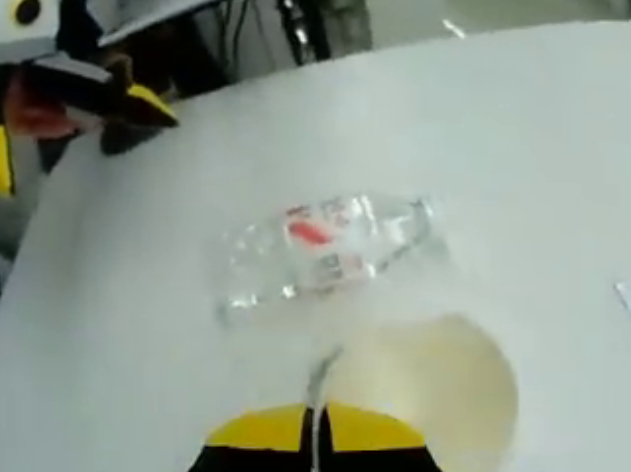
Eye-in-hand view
Query: Before the grasp: does the bottle fit within a 4 centimeters grip aperture?
Result: no
Query: If I'm looking through this camera, how far away is the bottle? (Unit: centimetres) Reply in plain English.
Result: 26.8 centimeters from the camera.
